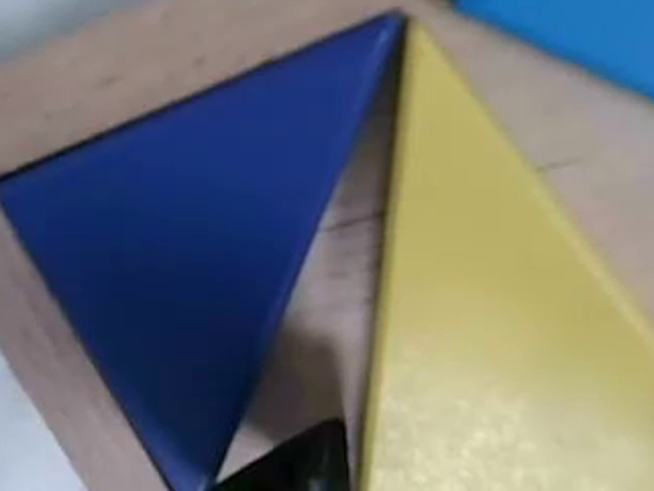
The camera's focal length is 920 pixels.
- lens-to-tray at pixel (x=229, y=15) distance: 0.105m
- the dark blue triangle at pixel (x=178, y=253) observed depth: 0.114m
- the spot at pixel (x=620, y=184) distance to camera: 0.110m
- depth of the spot at pixel (x=237, y=439): 0.129m
- the yellow triangle at pixel (x=512, y=394) depth: 0.116m
